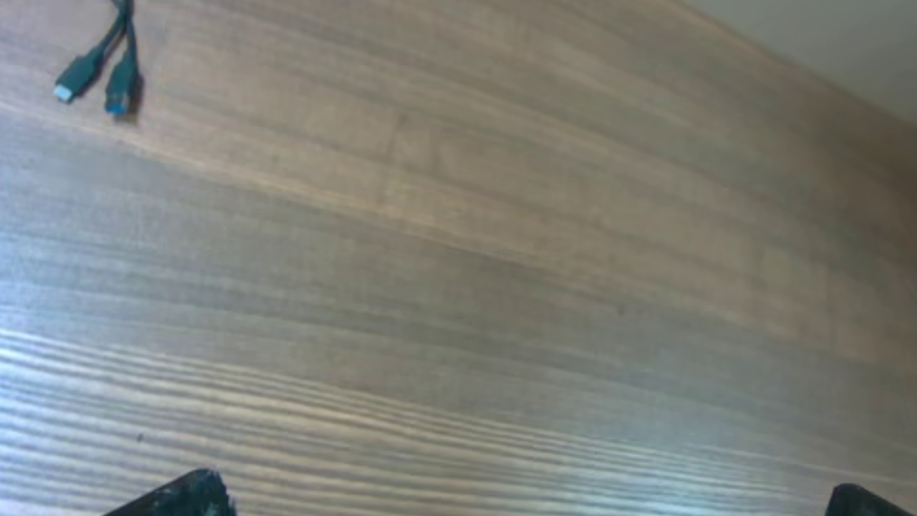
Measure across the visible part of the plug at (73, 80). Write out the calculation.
Real size: about 3.8 cm
Edge pixels: (57, 97), (100, 53)
Size in pixels = sqrt((100 - 57)^2 + (97 - 53)^2) = 62 px
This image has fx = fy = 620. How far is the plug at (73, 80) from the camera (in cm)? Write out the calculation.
Distance from the camera = focal length * real size / size in pixels = 620 * 3.8 / 62 = 38.0 cm
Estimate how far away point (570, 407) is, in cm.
46.6
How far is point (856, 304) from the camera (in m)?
0.675
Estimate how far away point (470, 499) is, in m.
0.408
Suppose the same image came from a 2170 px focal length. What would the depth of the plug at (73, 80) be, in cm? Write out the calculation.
Distance from the camera = focal length * real size / size in pixels = 2170 * 3.8 / 62 = 133.0 cm
